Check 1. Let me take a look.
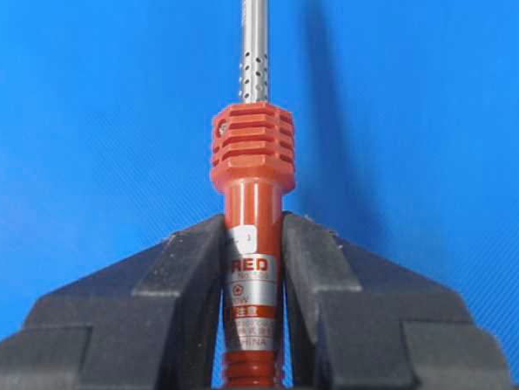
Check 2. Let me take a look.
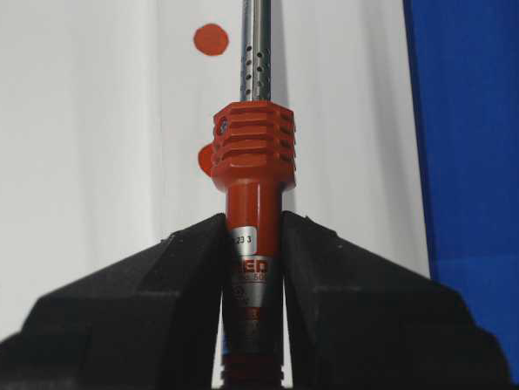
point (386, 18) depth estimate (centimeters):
32.6
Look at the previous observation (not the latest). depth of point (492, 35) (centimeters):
18.9
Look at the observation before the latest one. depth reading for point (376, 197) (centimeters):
17.5
